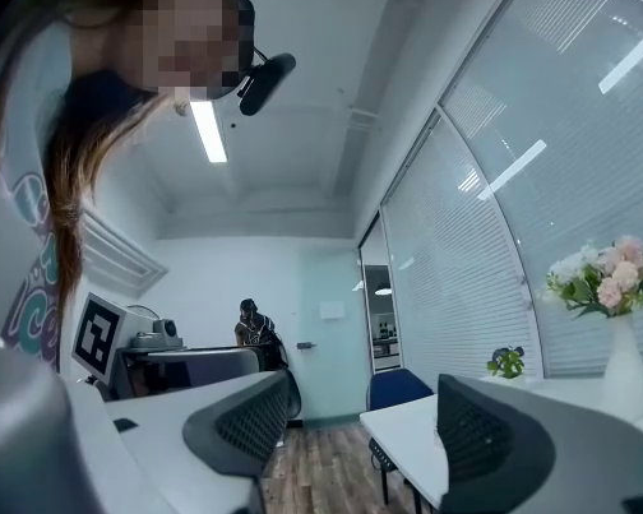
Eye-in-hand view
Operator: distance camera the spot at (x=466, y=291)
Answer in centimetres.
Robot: 77.2 centimetres
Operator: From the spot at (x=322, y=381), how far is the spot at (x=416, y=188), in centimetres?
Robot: 219.0 centimetres
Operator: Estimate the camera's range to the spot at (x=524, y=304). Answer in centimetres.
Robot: 44.4 centimetres
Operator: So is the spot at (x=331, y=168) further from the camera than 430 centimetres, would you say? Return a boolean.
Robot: False
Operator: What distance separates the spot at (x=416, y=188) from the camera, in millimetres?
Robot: 1298 millimetres
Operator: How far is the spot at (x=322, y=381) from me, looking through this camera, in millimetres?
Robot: 1956 millimetres
